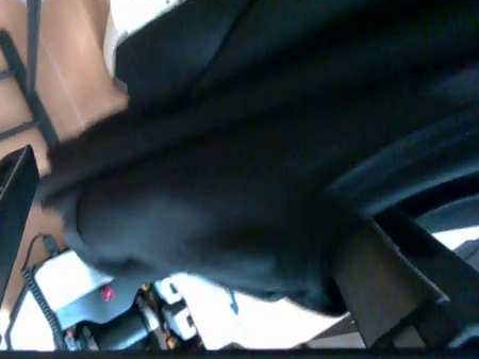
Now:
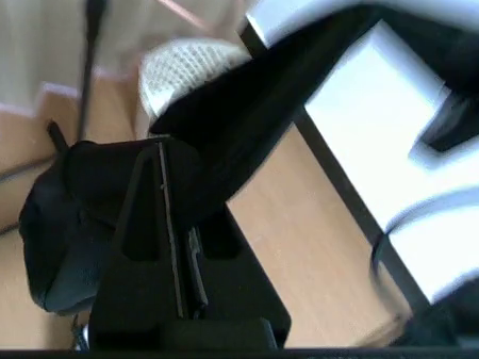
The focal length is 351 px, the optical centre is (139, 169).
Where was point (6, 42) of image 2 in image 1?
out of view
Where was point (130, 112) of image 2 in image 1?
[98, 24]
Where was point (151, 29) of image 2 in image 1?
out of view
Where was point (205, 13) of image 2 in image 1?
out of view
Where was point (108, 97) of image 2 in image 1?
[70, 4]
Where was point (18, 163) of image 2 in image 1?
out of view
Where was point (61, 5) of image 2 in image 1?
out of view
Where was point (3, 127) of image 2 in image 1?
out of view
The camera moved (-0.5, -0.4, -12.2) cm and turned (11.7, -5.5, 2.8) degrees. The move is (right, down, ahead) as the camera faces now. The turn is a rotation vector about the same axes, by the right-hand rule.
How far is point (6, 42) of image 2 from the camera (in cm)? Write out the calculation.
In image 1: out of view, so can't triangulate
Depth by eye ~ 87.5 cm
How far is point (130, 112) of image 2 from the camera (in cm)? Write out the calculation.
In image 1: (98, 24)
Lens distortion: small
With the camera's turn undone = (98, 24) rotated by (-11.7, 5.5, -2.8) degrees = (128, 104)
Shift in y = 104 - 112 = -8 px, too small to triangulate
Depth by eye ~ 134.7 cm
